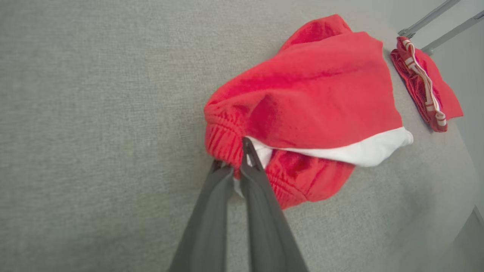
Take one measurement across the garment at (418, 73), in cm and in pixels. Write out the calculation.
True size: about 17.0 cm
Opposite edges: (398, 37), (446, 120)
Size in the image = sqrt((446 - 398)^2 + (120 - 37)^2) = 96 px
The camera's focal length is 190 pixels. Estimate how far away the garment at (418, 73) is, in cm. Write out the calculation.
Depth = focal length * true size / size in the image = 190 * 17.0 / 96 = 33.6 cm
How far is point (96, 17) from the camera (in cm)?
17.1
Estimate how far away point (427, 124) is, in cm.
31.7
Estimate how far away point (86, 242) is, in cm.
11.0
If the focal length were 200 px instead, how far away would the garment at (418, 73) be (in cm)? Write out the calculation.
Depth = focal length * true size / size in the image = 200 * 17.0 / 96 = 35.4 cm
